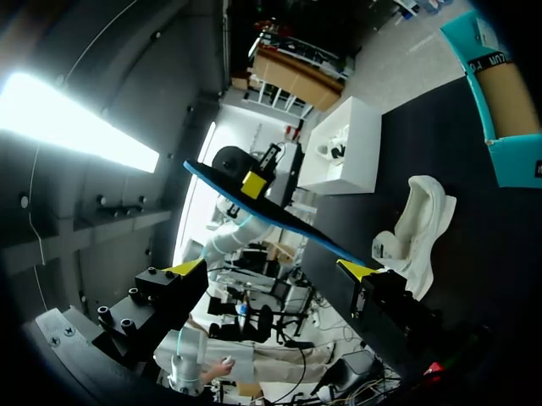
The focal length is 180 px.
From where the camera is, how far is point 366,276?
0.075 m

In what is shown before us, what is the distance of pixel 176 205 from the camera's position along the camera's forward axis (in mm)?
4488

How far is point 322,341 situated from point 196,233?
166.80 inches

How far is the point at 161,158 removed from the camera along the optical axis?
3769 mm

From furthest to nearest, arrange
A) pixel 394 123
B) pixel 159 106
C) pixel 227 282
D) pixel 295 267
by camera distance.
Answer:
pixel 159 106, pixel 295 267, pixel 227 282, pixel 394 123

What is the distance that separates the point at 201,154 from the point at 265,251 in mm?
3078

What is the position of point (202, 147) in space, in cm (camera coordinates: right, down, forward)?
(-186.1, -139.6, 448.5)

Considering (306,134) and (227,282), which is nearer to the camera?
(227,282)

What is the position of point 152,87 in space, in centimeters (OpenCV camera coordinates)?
(-218.3, -204.0, 226.1)

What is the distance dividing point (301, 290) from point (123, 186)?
3439 millimetres

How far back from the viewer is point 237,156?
0.998ft

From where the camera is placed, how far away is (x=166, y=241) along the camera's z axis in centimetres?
444.5

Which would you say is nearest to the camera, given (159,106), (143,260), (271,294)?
(271,294)

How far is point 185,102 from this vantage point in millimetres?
3835

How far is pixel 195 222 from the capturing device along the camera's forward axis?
4.659m

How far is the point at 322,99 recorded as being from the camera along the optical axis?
3.045 metres

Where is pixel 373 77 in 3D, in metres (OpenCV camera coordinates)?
(1.401, -1.663, 1.733)

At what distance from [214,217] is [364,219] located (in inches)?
54.04

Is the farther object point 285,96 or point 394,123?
point 285,96

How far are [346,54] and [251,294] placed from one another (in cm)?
454.0

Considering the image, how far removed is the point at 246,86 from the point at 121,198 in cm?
411.3

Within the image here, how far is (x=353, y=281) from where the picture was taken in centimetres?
8.1

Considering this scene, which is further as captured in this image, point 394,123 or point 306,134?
point 306,134
